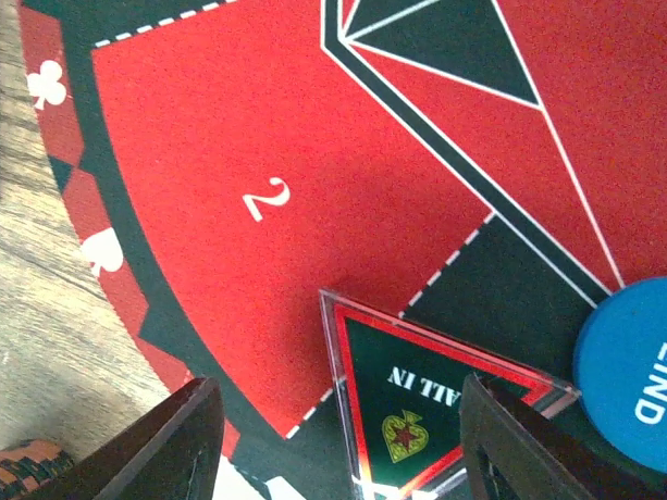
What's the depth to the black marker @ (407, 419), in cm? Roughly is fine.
Roughly 12 centimeters

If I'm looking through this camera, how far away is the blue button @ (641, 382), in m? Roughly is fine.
Roughly 0.11 meters

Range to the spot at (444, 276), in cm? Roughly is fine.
Roughly 12 centimeters

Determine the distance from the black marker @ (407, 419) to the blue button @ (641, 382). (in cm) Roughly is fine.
Roughly 6 centimeters

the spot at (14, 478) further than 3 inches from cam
Yes

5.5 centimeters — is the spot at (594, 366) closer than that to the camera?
No

